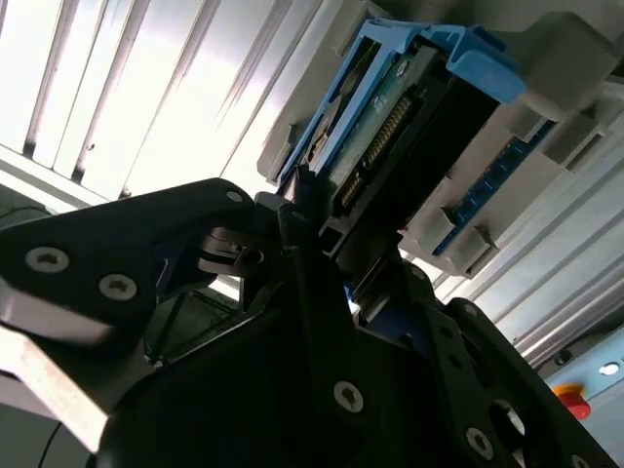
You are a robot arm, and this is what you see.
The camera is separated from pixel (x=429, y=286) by 12.3 cm.
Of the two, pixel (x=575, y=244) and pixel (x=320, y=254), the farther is pixel (x=575, y=244).
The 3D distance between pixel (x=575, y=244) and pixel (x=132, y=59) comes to 39.2 cm.
